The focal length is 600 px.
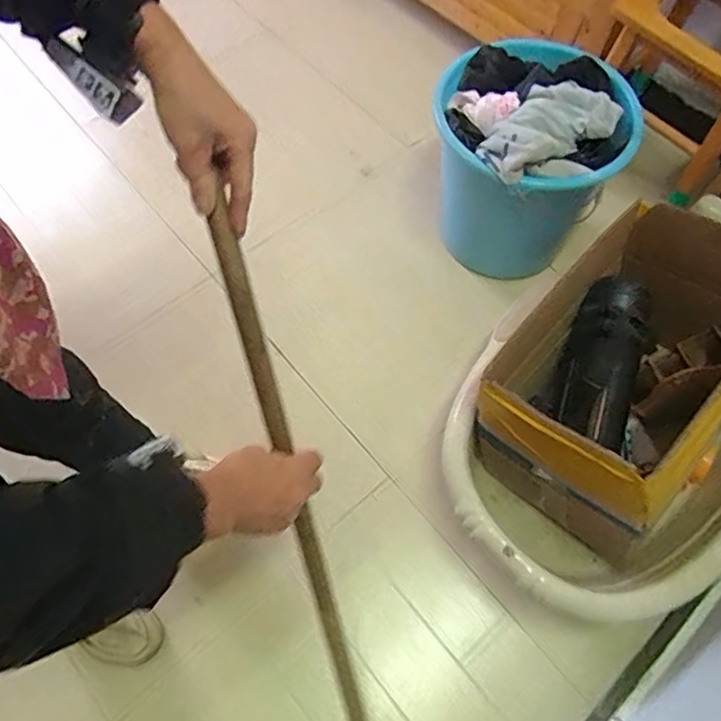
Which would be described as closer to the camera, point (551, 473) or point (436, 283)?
point (551, 473)

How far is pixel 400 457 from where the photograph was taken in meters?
1.136

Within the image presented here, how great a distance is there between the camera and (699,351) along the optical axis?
38.75 inches

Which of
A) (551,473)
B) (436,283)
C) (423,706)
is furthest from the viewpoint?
(436,283)

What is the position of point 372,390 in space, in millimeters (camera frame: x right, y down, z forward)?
(24, 59, 1224)

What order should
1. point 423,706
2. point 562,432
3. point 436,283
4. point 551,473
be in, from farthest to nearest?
point 436,283 > point 423,706 > point 551,473 > point 562,432

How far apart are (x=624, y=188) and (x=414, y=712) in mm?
1172

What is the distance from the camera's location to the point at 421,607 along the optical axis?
1.039 metres

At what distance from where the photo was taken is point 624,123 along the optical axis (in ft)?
3.454

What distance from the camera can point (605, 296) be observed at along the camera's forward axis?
0.995 metres

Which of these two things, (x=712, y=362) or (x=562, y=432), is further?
(x=712, y=362)

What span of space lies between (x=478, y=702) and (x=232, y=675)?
401 millimetres

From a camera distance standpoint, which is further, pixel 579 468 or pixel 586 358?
pixel 586 358

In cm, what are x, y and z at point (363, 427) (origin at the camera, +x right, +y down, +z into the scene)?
(0.7, 13.0, 117.7)

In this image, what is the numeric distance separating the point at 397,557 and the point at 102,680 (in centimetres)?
50.3

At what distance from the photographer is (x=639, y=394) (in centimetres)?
106.1

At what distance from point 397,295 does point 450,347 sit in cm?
18.1

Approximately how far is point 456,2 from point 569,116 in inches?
28.24

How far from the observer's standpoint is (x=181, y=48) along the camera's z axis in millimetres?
436

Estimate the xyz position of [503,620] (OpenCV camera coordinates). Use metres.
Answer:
(0.243, 0.442, 1.031)

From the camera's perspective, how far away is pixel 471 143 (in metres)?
1.031

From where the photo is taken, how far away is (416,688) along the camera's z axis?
3.260ft

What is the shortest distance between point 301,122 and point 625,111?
0.803 m
